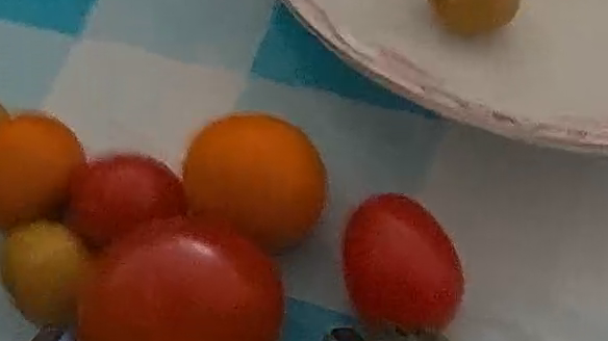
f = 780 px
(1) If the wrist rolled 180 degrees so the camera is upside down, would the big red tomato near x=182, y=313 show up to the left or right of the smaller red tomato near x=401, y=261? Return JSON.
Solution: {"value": "right"}
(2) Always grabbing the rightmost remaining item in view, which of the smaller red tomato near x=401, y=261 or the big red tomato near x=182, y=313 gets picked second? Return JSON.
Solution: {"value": "the big red tomato"}
